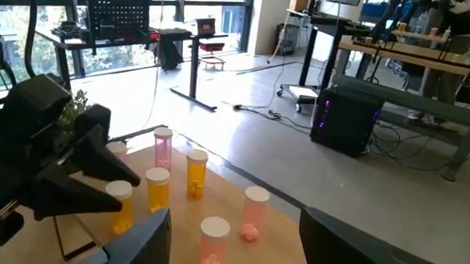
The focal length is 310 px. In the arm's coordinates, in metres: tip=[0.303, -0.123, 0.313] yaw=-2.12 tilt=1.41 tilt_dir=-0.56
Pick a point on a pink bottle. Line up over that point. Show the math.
Pink bottle: pixel (257, 194)
Where the gripper would land: below the image
Offset right in the image ≈ 0.041 m
Offset up in the image ≈ 0.178 m
Image right, in the arm's axes = (cos(yaw), sin(yaw)) = (cos(-2.12), sin(-2.12)) = (-0.522, -0.853)
Image up, in the arm's axes = (-sin(yaw), cos(yaw)) = (0.853, -0.522)
Move = offset right × image right + offset up × image up = 0.041 × (-0.522, -0.853) + 0.178 × (0.853, -0.522) = (0.130, -0.128) m
Goal = tip + move = (0.303, -0.123) + (0.130, -0.128) = (0.433, -0.251) m
Length of the move = √(0.130² + (-0.128)²) = 0.182 m
Lined up already (within 0.02 m)? 0.182 ≥ 0.02, so no
